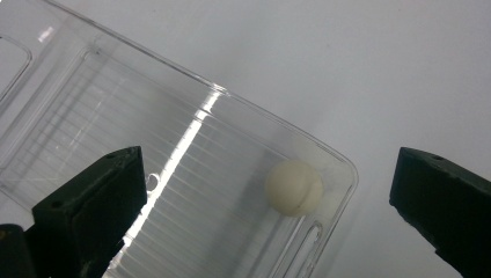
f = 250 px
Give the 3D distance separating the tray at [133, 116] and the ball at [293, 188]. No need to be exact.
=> 16 cm
